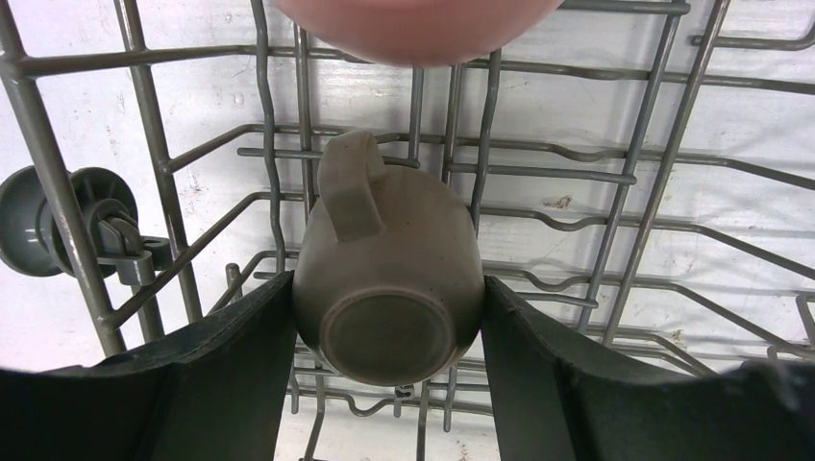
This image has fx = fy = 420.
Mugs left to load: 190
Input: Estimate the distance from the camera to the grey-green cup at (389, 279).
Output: about 109 mm
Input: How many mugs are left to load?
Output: There are 190 mugs left to load.
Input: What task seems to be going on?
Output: Loading or unloading a dish rack
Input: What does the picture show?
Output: A black two-fingered gripper holds an upside-down grey-brown mug over a grey wire dish rack.
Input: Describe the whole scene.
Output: A grey wire dishwasher-style rack with a wheel on its left side sits on a scuffed white surface. An upside-down grey-brown mug is between two black gripper fingers, with its handle pointing toward the top of the view. Part of a smooth pink object is visible at the top edge.
